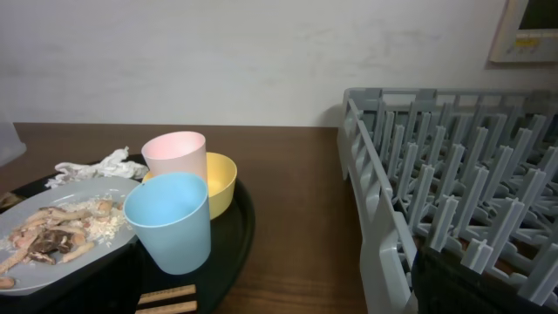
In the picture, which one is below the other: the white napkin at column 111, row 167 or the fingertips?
the fingertips
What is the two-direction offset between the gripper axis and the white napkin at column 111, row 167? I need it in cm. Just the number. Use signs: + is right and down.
-25.7, 12.4
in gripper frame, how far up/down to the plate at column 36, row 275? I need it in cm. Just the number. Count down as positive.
16.0
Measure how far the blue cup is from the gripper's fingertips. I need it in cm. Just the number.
23.9
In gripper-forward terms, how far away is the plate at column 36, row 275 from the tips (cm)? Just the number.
13.8
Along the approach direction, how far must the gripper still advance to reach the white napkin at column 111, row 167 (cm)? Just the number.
31.4
